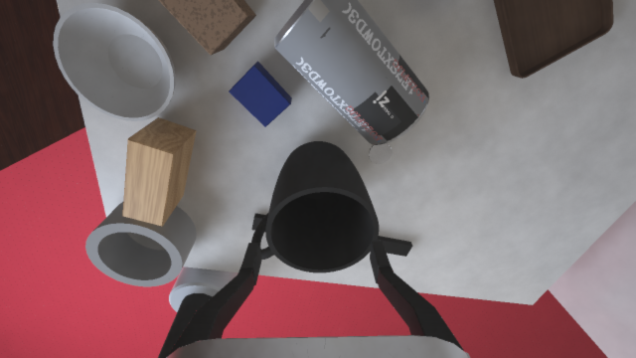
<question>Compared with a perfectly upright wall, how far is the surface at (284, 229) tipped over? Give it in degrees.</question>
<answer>Roughly 2°.</answer>
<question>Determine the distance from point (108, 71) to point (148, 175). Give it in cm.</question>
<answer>Roughly 10 centimetres.</answer>
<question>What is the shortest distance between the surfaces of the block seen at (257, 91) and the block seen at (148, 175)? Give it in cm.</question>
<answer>Roughly 6 centimetres.</answer>
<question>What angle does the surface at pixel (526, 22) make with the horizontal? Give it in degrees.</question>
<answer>Roughly 0°.</answer>
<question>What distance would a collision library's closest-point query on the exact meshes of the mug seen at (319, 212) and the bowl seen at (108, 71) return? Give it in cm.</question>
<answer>Roughly 11 centimetres.</answer>
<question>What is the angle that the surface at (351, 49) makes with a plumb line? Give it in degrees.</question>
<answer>Roughly 77°.</answer>
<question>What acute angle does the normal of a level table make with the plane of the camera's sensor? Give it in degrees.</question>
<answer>Roughly 59°.</answer>
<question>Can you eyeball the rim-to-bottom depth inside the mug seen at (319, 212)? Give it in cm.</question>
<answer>Roughly 10 centimetres.</answer>
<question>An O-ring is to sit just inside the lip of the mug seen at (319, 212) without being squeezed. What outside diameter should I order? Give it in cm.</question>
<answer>Roughly 8 centimetres.</answer>
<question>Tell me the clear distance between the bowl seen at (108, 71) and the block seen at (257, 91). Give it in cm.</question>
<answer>Roughly 4 centimetres.</answer>
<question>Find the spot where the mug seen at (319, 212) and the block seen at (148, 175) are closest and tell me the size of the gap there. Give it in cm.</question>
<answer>Roughly 9 centimetres.</answer>
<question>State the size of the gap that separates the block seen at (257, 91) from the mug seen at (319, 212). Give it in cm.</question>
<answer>Roughly 4 centimetres.</answer>
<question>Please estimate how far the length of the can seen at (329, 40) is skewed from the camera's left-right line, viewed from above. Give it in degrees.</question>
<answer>Roughly 45°.</answer>
